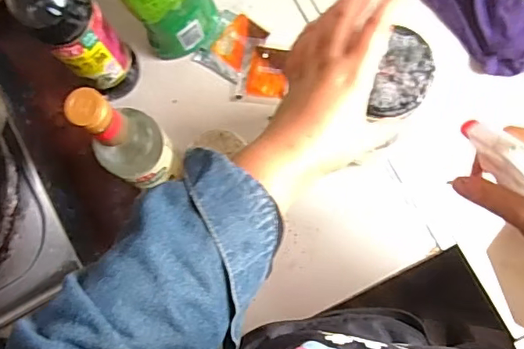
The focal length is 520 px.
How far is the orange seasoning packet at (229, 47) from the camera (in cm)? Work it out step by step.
Edge pixels: (248, 17), (213, 73)
Actual size: about 8.1 cm
Apparent size = sqrt((248 - 213)^2 + (73 - 17)^2) = 66 px
Distance from the camera = focal length * actual size / apparent size = 520 * 8.1 / 66 = 63.8 cm
